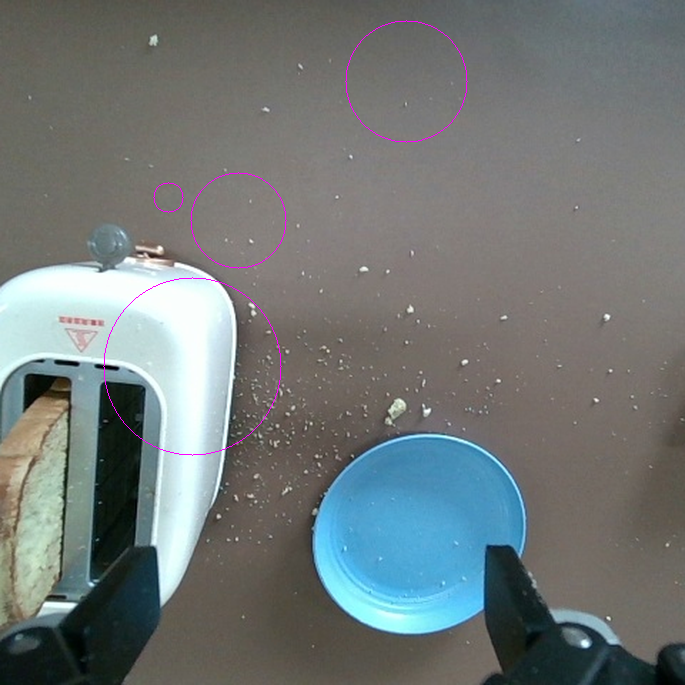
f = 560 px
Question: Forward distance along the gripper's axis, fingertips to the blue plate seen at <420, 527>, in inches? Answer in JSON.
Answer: {"value_in": 13.6}

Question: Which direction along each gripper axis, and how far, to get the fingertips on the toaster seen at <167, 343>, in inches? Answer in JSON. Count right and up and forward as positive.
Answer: {"right_in": -3.8, "up_in": 2.1, "forward_in": 6.0}

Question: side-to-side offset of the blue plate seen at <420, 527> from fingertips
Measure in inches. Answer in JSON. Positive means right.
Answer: {"right_in": 2.7}

